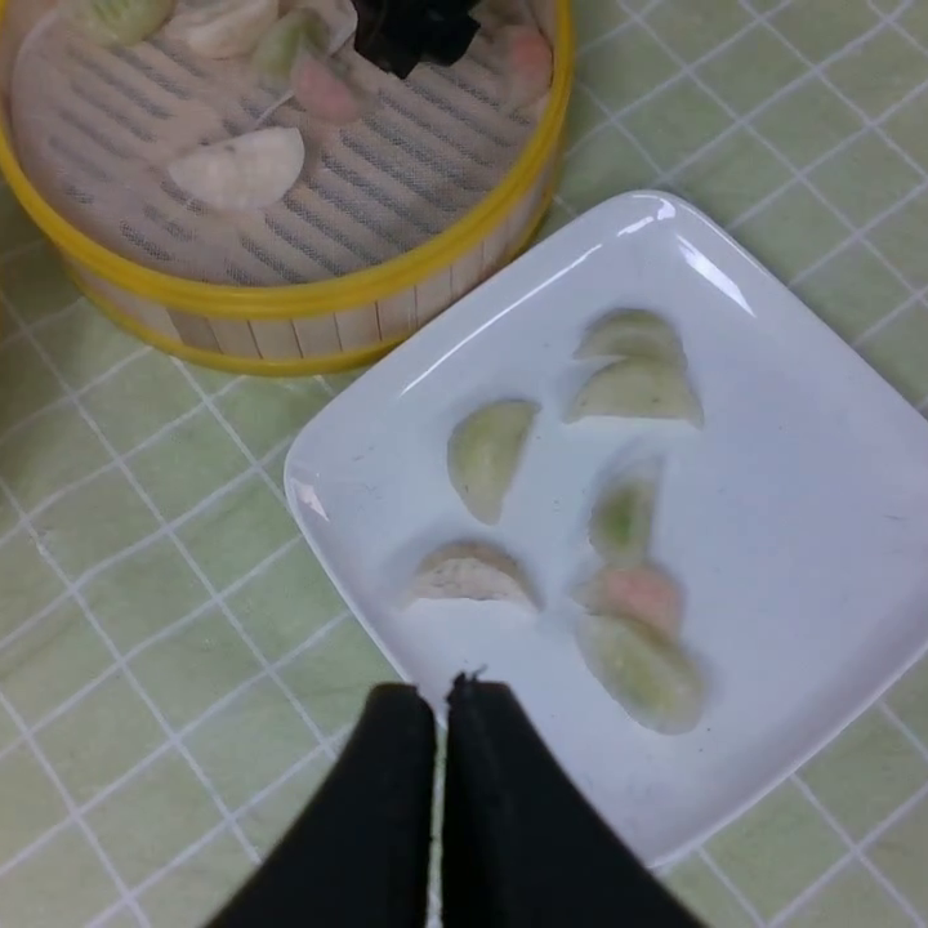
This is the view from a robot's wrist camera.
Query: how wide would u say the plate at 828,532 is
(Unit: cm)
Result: I'd say 23.6 cm.
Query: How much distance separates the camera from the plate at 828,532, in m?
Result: The plate at 828,532 sits about 0.490 m away.
